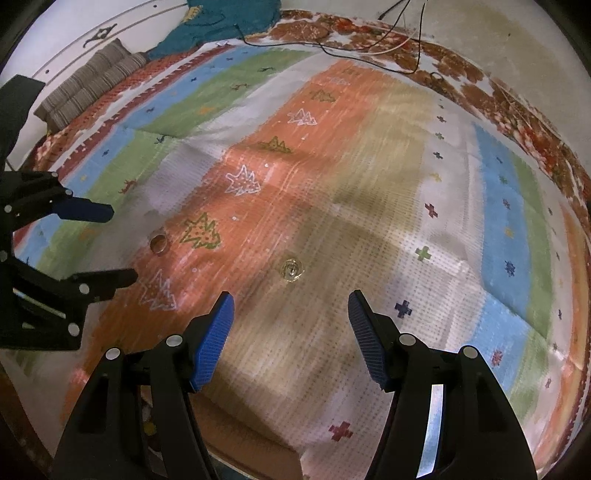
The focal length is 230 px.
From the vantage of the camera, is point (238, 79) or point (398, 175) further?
point (238, 79)

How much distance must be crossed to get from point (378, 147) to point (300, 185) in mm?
120

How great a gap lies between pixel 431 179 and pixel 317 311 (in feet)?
0.671

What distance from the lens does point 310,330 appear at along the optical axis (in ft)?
0.546

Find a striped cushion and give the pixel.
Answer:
[89,85]

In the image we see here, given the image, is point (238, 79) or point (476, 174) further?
point (238, 79)

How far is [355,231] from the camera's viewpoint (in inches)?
7.91

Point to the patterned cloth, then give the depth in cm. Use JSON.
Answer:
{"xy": [369, 155], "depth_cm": 24.4}

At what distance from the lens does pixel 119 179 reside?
0.737 ft

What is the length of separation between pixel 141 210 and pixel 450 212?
341 millimetres

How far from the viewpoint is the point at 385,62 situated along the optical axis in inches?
15.35

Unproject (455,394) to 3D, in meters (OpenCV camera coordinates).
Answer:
(0.055, 0.053, 0.049)

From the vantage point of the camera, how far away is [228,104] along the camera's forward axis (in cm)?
28.5

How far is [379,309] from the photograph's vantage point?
172mm

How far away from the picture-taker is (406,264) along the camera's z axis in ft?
0.609

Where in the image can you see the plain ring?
(160, 244)

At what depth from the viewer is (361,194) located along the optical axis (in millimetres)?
217

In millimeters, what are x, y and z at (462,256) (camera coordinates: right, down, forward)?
(172, 15, 187)

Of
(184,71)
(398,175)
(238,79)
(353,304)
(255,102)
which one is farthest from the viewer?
(184,71)

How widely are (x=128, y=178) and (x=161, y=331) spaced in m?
0.197

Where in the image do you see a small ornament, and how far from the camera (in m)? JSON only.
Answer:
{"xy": [292, 270], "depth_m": 0.187}
